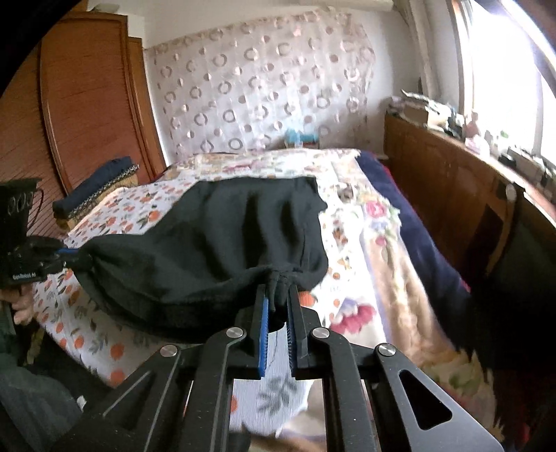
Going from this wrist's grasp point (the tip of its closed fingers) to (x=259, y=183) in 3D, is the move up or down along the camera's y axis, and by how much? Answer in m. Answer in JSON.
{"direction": "up", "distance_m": 0.127}

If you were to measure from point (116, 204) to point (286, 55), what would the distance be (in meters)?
1.966

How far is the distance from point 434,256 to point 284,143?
1890 millimetres

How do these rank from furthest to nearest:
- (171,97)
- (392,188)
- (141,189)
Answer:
(171,97) → (392,188) → (141,189)

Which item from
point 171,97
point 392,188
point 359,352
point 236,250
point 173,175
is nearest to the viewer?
point 359,352

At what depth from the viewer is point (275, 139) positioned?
6.766 feet

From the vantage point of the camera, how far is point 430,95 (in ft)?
4.020

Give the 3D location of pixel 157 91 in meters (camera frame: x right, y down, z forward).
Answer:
(-1.249, -1.583, 1.702)

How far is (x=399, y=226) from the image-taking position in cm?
68.6

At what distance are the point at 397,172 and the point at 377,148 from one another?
18.73 inches

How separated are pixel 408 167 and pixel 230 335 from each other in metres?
1.891

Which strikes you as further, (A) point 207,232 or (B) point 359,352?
(A) point 207,232

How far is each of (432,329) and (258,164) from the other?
1.351 metres

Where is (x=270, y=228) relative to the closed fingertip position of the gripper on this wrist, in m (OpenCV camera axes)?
(-0.004, -0.048, 0.123)

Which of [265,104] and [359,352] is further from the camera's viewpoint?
[265,104]

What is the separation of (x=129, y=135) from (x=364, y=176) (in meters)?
1.471

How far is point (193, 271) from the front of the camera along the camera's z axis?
223 millimetres

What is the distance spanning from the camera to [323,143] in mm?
2029

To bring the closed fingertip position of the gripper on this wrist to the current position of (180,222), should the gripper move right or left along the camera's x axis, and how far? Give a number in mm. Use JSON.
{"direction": "left", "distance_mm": 132}

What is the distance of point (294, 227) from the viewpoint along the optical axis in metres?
0.248

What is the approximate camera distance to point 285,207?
0.286 m

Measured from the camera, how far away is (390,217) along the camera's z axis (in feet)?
2.405

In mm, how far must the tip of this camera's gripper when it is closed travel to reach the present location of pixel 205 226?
172

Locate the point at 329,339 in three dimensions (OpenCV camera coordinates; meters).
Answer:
(0.022, 0.039, 0.077)

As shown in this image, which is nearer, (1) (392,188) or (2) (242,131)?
(1) (392,188)

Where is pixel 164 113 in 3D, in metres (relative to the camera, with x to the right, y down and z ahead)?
(-1.203, -1.376, 1.881)

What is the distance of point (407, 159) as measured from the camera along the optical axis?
57.41 inches
